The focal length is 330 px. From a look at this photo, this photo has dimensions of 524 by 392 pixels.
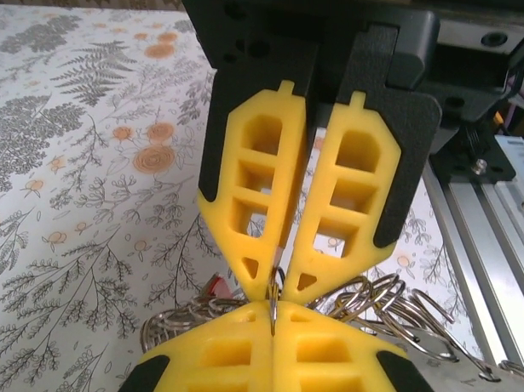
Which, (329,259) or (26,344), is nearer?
(329,259)

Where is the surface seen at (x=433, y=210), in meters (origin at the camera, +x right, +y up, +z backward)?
(0.148, -0.013, -0.284)

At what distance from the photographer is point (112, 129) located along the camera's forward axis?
349 mm

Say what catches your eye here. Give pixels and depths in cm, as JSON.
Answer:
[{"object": "aluminium rail", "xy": [493, 220], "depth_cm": 27.7}]

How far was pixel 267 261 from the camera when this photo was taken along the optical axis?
9.4 cm

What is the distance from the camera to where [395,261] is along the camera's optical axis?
25.2 cm

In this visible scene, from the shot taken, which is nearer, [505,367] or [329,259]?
[329,259]

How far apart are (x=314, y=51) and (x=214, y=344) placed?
0.255ft

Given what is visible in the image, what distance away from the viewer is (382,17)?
0.272 feet

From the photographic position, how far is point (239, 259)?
96 millimetres

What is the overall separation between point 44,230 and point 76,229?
26mm

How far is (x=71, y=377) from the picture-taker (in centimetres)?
20.0

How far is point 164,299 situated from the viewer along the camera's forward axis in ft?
0.758

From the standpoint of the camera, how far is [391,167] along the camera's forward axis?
8.5 cm

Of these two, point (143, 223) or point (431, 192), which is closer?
point (143, 223)

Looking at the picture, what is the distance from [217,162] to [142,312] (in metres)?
0.173

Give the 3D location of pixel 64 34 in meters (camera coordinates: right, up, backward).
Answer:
(-0.290, 0.237, -0.487)

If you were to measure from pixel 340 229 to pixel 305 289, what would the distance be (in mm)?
20
